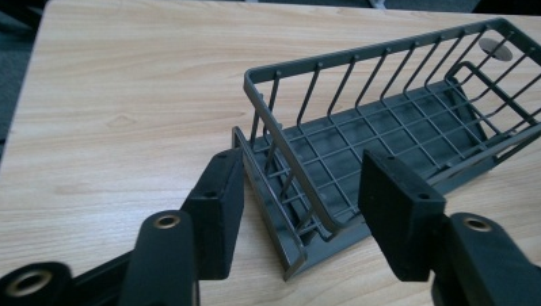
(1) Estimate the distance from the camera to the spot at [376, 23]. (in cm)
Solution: 39.1
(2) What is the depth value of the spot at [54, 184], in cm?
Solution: 20.6
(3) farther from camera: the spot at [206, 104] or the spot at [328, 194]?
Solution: spot at [206, 104]
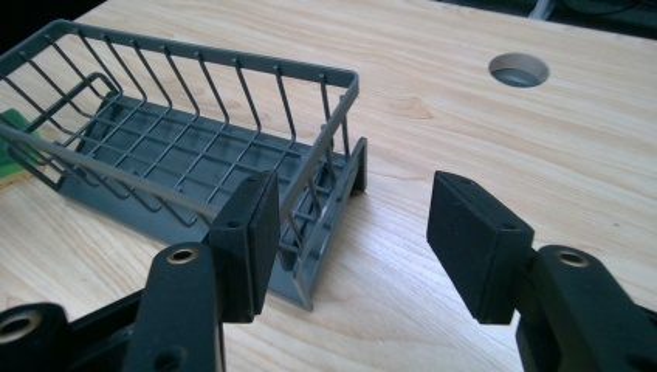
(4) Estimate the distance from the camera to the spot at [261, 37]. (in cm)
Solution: 38.2
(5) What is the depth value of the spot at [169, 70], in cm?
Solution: 36.6
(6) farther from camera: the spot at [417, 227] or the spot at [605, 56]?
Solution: spot at [605, 56]
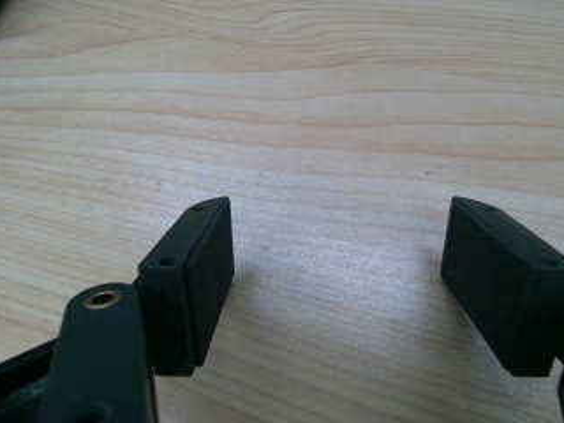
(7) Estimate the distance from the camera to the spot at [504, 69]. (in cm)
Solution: 14.0
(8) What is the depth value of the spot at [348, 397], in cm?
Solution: 9.2
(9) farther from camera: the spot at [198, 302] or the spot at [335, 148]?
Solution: spot at [335, 148]
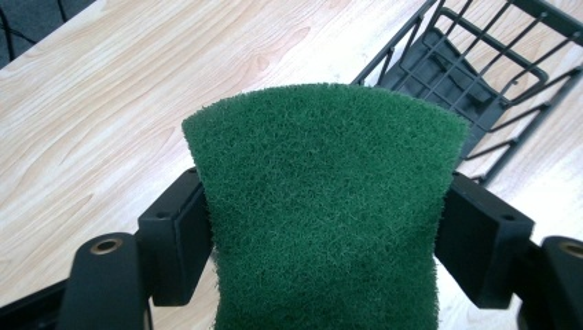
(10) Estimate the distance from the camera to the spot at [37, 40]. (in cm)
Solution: 105.8
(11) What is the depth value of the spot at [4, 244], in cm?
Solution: 27.6
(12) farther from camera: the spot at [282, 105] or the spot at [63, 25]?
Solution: spot at [63, 25]
